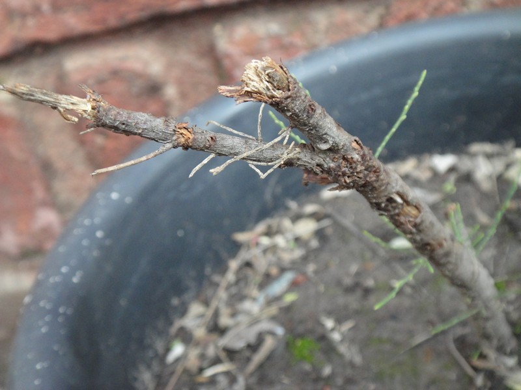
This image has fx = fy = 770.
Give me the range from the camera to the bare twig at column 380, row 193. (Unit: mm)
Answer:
about 240 mm
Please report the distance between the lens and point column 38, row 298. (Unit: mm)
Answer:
about 302 mm
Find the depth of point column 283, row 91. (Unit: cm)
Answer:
about 20.2 cm
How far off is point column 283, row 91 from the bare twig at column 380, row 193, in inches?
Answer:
about 2.2 in
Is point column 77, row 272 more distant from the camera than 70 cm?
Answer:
no
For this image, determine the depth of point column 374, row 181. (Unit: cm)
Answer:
about 23.4 cm
